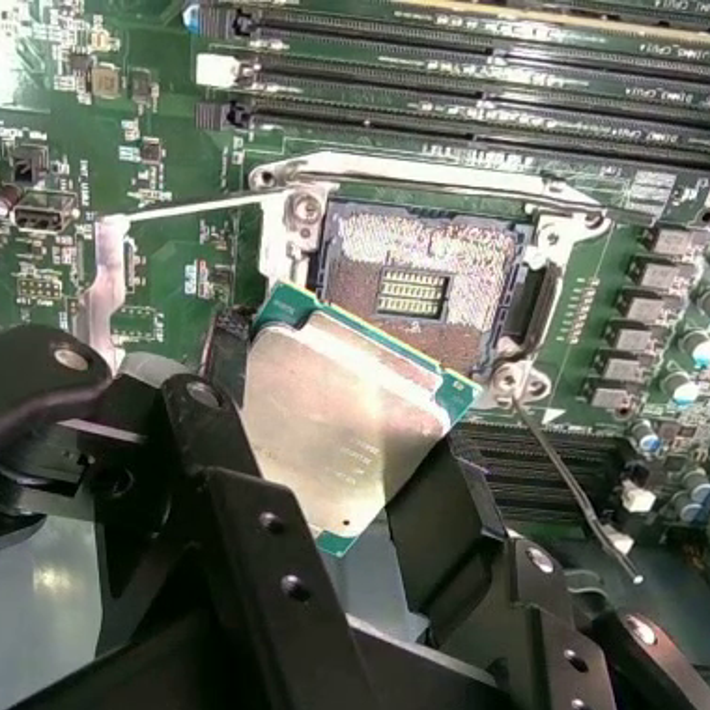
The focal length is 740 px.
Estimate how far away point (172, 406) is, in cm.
11.3
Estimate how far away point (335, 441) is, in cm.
14.9
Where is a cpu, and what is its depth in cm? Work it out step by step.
Pixel: (333, 402)
Edge pixels: (254, 335), (410, 474)
Size in pixels = √((410 - 254)² + (474 - 335)²) = 209 px
True size ≈ 4.3 cm
Depth = focal length · true size / size in pixels = 740 · 4.3 / 209 = 15.2 cm
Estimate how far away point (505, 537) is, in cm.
12.9
